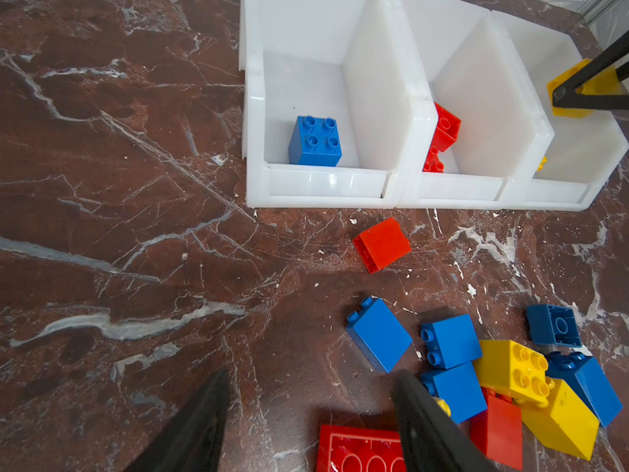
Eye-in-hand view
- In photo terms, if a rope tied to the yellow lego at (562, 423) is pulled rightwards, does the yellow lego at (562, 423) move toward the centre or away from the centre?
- Away from the centre
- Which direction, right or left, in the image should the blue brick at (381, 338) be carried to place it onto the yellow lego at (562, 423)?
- Right
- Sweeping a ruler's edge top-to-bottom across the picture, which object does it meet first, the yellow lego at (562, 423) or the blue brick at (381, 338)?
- The blue brick
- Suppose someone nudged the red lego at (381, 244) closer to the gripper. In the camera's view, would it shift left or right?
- Left
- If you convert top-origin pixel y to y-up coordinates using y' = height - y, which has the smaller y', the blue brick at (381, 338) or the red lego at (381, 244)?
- The blue brick
